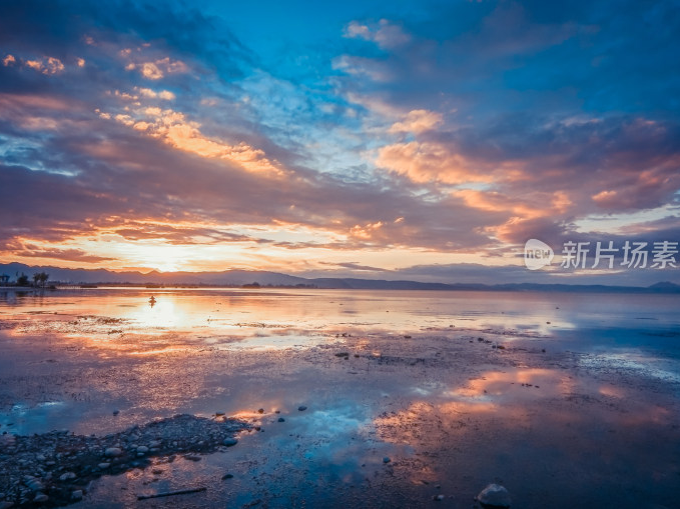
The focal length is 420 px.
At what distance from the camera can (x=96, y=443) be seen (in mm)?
10788

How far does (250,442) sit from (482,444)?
20.9 feet

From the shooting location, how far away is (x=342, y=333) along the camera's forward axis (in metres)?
35.6

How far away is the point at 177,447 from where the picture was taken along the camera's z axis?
1075 centimetres

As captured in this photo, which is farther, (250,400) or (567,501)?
(250,400)

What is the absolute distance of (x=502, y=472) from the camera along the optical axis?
9.91 meters

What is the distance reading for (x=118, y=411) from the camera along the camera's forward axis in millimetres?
13369

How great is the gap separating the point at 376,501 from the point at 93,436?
7.82 meters

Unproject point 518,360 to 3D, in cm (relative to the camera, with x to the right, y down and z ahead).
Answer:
(1057, 633, 2457)

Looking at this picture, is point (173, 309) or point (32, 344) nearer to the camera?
point (32, 344)

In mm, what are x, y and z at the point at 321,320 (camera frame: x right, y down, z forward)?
(-2065, 7698, 48113)

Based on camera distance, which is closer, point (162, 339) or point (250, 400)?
point (250, 400)

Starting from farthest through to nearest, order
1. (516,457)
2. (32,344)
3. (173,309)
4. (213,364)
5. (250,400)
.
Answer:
1. (173,309)
2. (32,344)
3. (213,364)
4. (250,400)
5. (516,457)

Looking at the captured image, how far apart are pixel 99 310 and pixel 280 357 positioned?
1732 inches

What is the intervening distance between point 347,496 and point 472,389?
1036 centimetres

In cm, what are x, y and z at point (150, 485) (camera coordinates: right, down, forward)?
(-400, 490, 887)

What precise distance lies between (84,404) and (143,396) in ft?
6.02

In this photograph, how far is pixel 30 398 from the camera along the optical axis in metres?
14.7

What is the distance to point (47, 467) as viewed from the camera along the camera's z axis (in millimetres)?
9370

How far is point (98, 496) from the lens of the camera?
836 cm

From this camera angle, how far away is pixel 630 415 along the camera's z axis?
14433 mm

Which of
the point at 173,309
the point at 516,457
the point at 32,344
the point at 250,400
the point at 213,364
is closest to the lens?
the point at 516,457

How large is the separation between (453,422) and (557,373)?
35.9 feet
